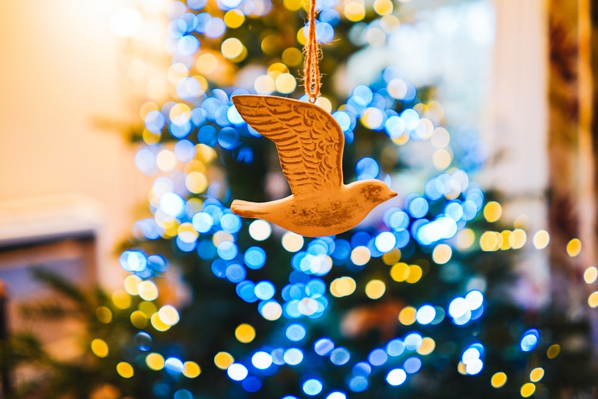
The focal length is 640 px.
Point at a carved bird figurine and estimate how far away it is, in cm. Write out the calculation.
Location: (308, 169)
Edges: (261, 96), (346, 230)
Apparent span = sqrt((346 - 261)^2 + (230 - 96)^2) = 159 px
Physical span: about 10.3 cm
Distance = focal length * physical span / apparent span = 640 * 10.3 / 159 = 41.5 cm
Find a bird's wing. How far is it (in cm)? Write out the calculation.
Location: (299, 139)
Edges: (253, 95), (342, 183)
Apparent span = sqrt((342 - 253)^2 + (183 - 95)^2) = 125 px
Physical span: about 7.7 cm
Distance = focal length * physical span / apparent span = 640 * 7.7 / 125 = 39.4 cm
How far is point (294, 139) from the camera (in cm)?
40.4
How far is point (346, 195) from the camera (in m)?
0.432
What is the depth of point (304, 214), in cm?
43.5
